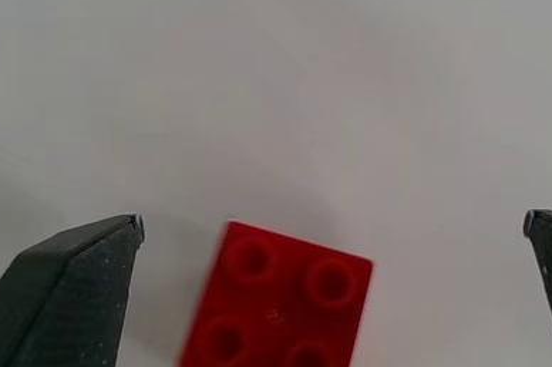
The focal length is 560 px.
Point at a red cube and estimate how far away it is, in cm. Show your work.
Location: (278, 320)
Edge pixels: (202, 294), (354, 341)
Span in pixels = √((354 - 202)² + (341 - 294)²) = 159 px
Real span ≈ 3.2 cm
Depth = focal length · real span / span in pixels = 560 · 3.2 / 159 = 11.3 cm
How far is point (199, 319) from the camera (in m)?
0.110
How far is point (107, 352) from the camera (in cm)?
8.7
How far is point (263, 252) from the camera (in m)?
0.115
